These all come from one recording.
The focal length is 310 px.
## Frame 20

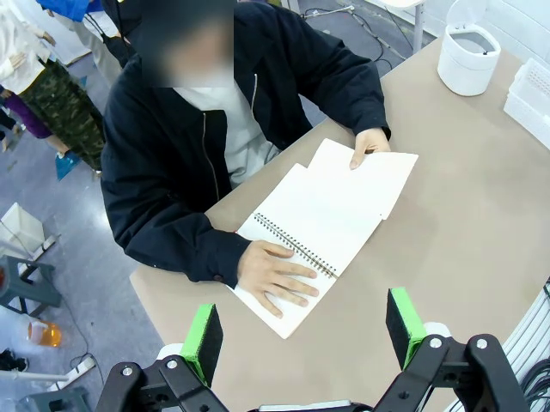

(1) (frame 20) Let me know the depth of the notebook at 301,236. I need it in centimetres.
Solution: 57.7
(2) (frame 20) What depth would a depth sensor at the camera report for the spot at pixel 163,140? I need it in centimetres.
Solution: 57.7
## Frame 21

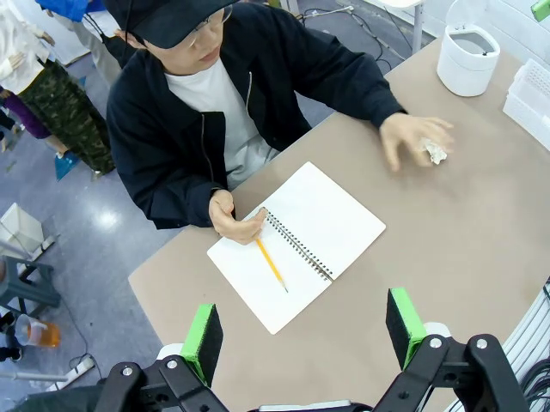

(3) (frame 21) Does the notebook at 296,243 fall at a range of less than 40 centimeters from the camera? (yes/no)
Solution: No.
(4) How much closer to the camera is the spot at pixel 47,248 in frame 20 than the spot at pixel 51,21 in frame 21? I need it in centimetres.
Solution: 37.1
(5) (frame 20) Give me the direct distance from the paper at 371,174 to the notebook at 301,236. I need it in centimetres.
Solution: 17.2
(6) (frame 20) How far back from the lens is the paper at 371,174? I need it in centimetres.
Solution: 53.6
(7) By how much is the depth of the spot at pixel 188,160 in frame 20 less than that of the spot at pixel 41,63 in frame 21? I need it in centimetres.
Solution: 51.1
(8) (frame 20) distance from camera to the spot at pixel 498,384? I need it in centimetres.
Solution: 6.2
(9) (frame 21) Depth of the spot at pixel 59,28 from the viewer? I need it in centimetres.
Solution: 228.0
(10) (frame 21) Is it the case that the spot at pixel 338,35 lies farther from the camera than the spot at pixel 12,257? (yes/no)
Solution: Yes.
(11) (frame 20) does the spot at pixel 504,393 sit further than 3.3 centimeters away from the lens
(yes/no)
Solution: Yes.
